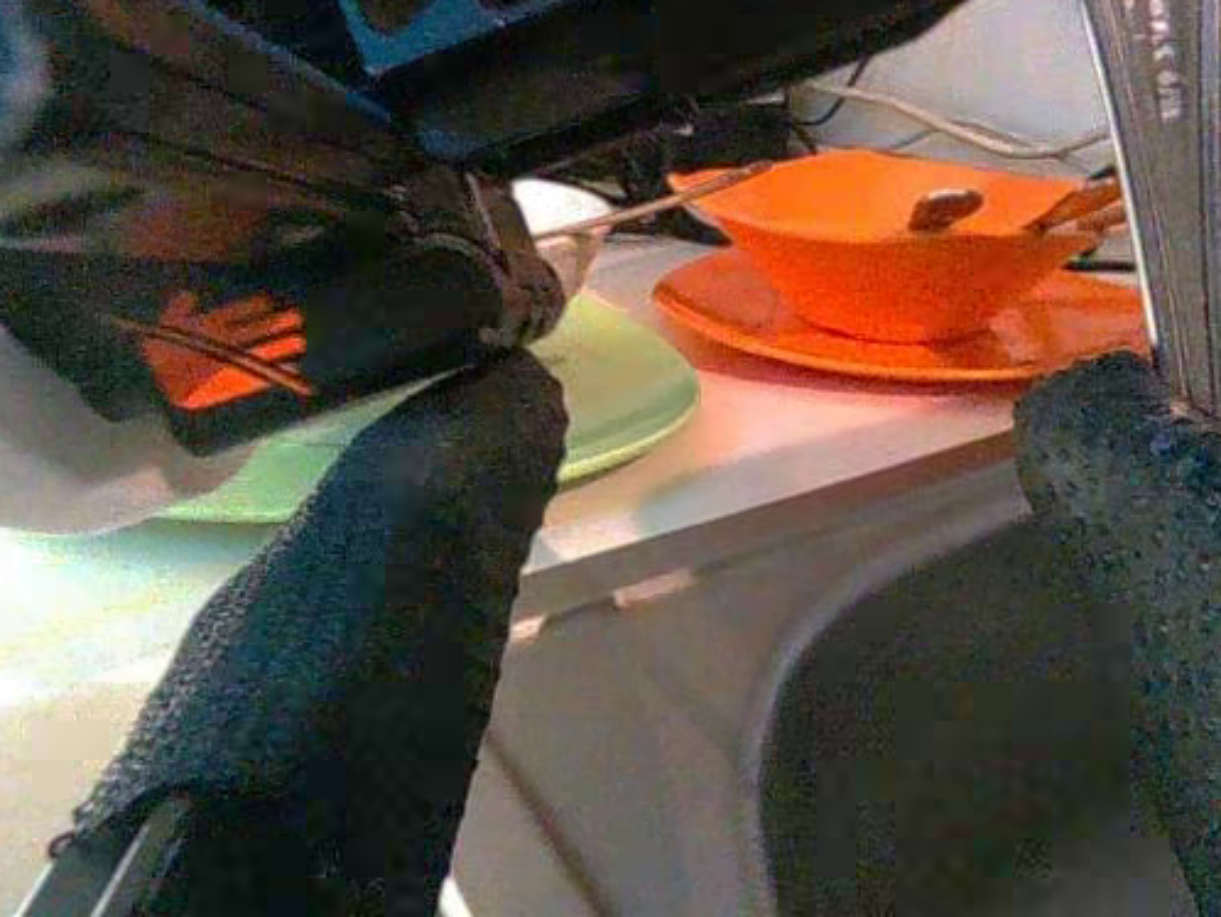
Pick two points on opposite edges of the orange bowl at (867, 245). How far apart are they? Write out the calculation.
Actual size ≈ 13.1 cm
Edges: (716, 222), (1048, 273)
Apparent size = √((1048 - 716)² + (273 - 222)²) = 336 px
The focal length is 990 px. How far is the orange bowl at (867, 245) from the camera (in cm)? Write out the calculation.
Distance = focal length × actual size / apparent size = 990 × 13.1 / 336 = 38.6 cm
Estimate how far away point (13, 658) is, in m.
0.195
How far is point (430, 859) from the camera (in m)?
0.063
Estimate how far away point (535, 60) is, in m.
0.075
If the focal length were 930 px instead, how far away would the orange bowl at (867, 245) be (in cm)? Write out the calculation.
Distance = focal length × actual size / apparent size = 930 × 13.1 / 336 = 36.3 cm
